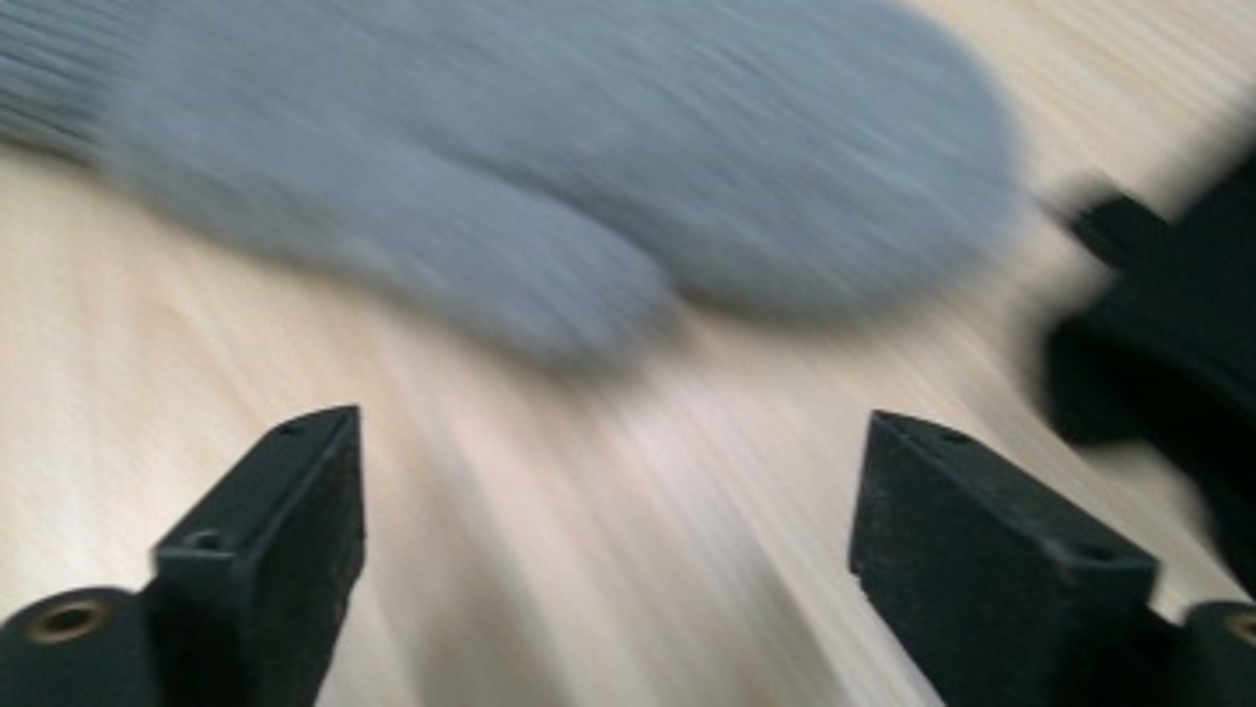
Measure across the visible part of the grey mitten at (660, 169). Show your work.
Actual size ≈ 17.8 cm
Opposite edges: (103, 169), (1016, 169)
Apparent size = 1016 - 103 = 913 px
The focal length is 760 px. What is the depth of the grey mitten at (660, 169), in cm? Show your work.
Distance from the camera = focal length * actual size / apparent size = 760 * 17.8 / 913 = 14.8 cm
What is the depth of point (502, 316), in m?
0.13
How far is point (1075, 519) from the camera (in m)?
0.07
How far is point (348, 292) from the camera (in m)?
0.15
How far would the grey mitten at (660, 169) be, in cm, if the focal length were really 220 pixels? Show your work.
Distance from the camera = focal length * actual size / apparent size = 220 * 17.8 / 913 = 4.3 cm
